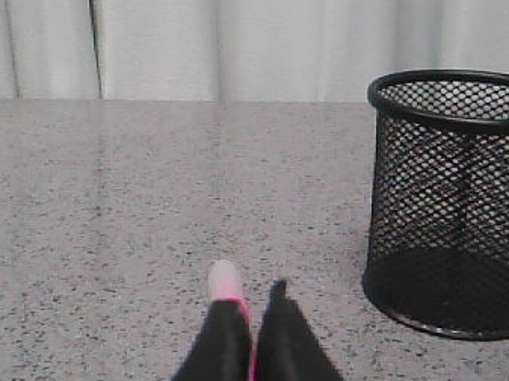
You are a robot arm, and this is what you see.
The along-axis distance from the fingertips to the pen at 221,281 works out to 19 cm.
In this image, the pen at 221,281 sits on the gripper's left.
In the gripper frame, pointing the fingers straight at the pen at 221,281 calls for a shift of 1 cm left and 10 cm down.
